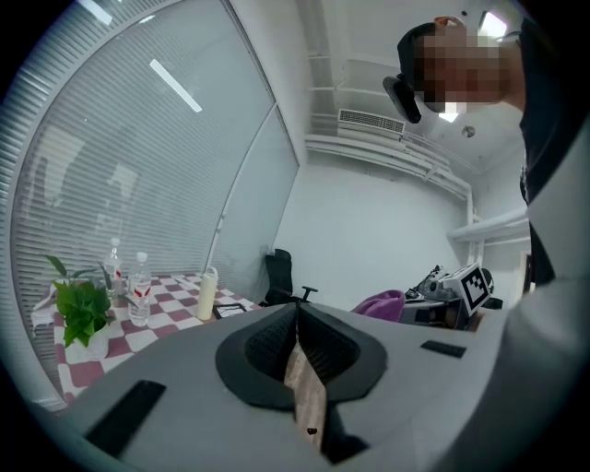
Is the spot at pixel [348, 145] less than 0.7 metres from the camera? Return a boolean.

False

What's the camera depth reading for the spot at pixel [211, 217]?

0.88 metres.

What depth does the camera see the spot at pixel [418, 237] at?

1.88 metres.

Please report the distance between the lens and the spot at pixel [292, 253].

2.09 metres.

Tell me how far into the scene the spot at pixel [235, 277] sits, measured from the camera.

1.30 metres.

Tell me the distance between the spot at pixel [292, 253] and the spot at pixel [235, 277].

0.98 metres.

